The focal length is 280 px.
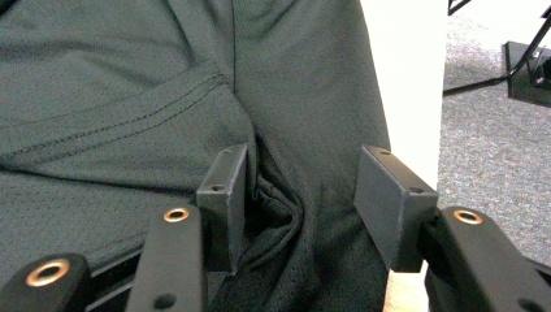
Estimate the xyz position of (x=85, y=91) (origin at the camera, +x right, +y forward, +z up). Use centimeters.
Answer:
(-9.7, 14.3, 3.3)

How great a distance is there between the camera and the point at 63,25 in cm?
16.7

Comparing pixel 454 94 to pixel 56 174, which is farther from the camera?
pixel 454 94

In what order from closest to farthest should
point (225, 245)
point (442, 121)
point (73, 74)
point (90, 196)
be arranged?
1. point (225, 245)
2. point (90, 196)
3. point (73, 74)
4. point (442, 121)

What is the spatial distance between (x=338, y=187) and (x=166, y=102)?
9.0cm

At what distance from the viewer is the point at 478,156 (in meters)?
0.899

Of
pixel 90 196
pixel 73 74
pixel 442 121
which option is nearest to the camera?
pixel 90 196

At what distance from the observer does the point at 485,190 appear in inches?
33.07

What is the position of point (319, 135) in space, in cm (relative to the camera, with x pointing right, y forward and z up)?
(2.0, 12.7, 0.9)

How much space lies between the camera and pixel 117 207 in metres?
0.108

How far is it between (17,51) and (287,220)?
0.584 feet

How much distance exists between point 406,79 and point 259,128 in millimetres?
82

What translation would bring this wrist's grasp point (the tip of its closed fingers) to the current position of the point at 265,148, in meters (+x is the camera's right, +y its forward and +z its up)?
(-0.013, 0.008, 0.012)

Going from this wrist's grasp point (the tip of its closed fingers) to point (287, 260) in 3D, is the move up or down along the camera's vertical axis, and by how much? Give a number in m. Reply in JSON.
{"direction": "down", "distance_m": 0.026}

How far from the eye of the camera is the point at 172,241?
2.32 inches

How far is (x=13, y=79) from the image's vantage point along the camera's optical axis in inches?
5.73

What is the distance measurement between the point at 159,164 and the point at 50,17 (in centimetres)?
13.3

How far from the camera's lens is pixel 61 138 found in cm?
11.9

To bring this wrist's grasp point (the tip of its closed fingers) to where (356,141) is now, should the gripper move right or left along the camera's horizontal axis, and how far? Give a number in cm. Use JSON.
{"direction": "right", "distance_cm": 2.7}

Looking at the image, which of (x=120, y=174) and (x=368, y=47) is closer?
(x=120, y=174)

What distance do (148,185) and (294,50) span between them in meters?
0.107

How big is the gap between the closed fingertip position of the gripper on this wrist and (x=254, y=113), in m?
0.043

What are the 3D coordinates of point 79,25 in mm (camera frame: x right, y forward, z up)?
(-116, 167, 79)

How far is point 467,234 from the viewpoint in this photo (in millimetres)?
60

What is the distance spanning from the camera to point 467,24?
1.233 m

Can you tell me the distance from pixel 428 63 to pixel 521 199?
0.952m

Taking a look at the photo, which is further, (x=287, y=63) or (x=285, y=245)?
(x=287, y=63)
